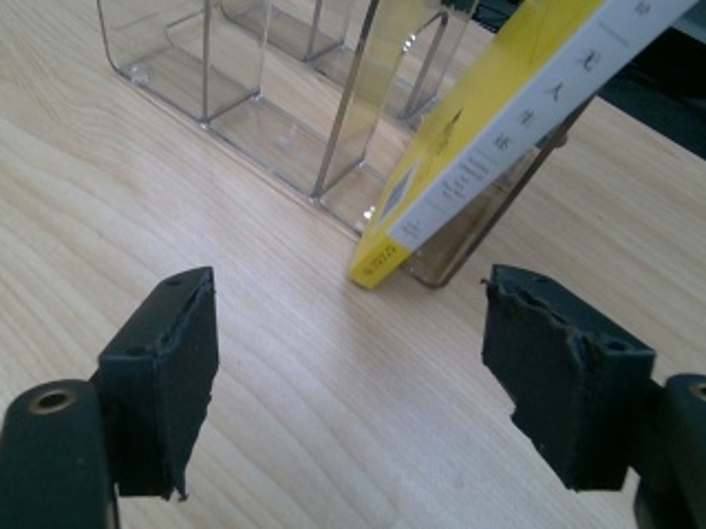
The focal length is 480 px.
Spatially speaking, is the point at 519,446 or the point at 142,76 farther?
the point at 142,76

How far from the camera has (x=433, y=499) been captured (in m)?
0.189

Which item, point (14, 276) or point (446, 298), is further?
point (446, 298)

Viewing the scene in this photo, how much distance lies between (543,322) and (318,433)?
13.1 centimetres

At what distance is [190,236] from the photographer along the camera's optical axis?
228 mm

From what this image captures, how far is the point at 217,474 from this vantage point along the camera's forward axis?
0.566ft

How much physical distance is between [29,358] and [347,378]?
0.421 feet

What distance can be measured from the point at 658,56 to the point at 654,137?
5.445ft

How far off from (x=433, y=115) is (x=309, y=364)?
0.485ft

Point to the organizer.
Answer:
[210,78]

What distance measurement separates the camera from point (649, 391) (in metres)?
0.071

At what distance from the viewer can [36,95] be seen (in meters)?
0.255

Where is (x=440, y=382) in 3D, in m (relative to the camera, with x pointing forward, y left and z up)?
(0.218, -0.038, -0.053)

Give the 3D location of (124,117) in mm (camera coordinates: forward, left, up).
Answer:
(261, 130, 83)

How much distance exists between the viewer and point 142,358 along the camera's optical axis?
6.4cm

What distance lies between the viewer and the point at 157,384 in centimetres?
6.5

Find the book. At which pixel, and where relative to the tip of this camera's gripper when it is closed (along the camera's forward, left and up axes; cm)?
(497, 122), offset (3.4, -4.3, 4.9)

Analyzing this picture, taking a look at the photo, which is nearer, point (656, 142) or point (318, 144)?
point (318, 144)

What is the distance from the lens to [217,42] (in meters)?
0.320
